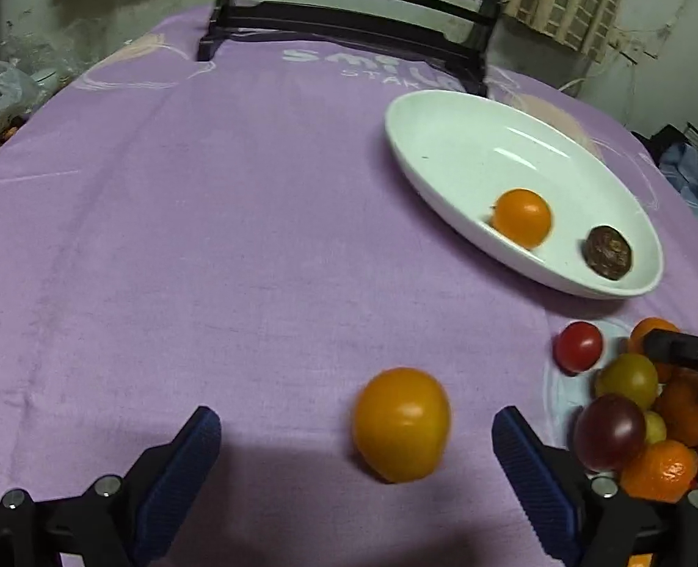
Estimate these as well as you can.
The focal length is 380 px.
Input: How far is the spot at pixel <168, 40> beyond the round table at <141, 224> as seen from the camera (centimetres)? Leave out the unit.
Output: 18.2
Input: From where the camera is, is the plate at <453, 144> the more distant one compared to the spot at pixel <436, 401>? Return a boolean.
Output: true
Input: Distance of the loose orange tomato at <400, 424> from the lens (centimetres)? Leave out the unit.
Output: 11.5
